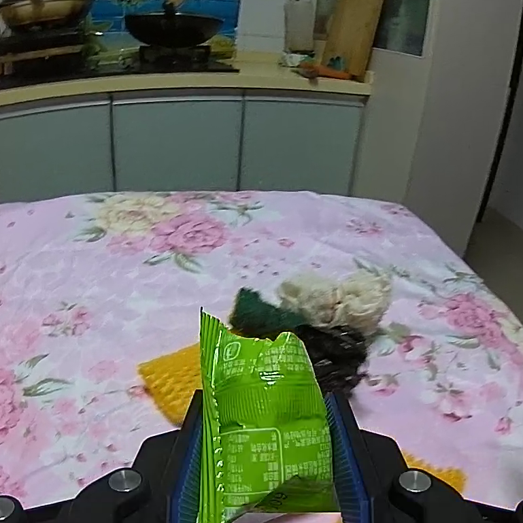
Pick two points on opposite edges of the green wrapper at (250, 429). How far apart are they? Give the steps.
Actual size ≈ 3.0 cm
Opposite edges: (203, 428), (329, 432)
Size in pixels = √((329 − 203)² + (432 − 428)²) = 126 px
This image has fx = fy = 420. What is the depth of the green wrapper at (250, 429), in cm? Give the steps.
Distance from the camera = focal length × actual size ÷ size in pixels = 420 × 3.0 ÷ 126 = 10.0 cm
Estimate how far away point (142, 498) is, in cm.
7.0
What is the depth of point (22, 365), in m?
0.26
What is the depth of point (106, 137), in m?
1.00
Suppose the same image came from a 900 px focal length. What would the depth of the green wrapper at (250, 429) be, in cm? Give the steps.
Distance from the camera = focal length × actual size ÷ size in pixels = 900 × 3.0 ÷ 126 = 21.4 cm
